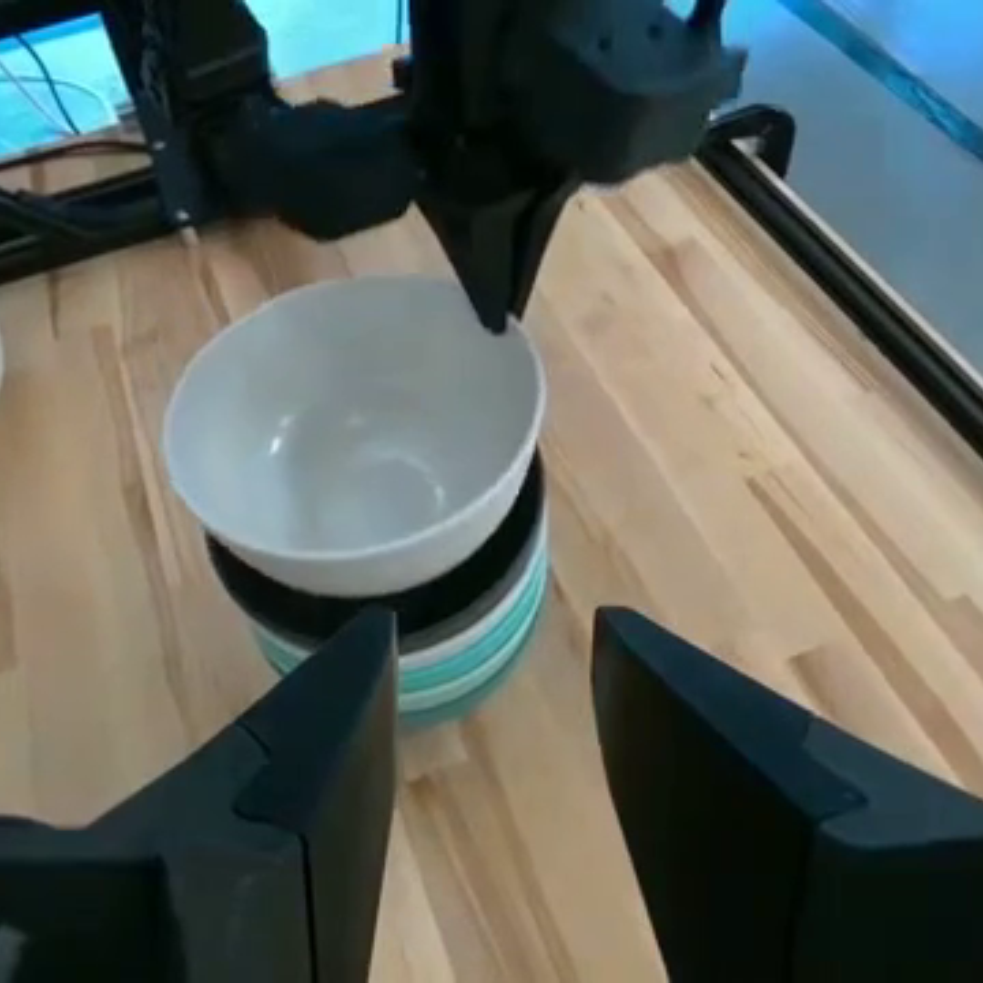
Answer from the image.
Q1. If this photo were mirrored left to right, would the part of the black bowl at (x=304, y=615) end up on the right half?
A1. Yes

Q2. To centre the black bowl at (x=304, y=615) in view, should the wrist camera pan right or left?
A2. Left

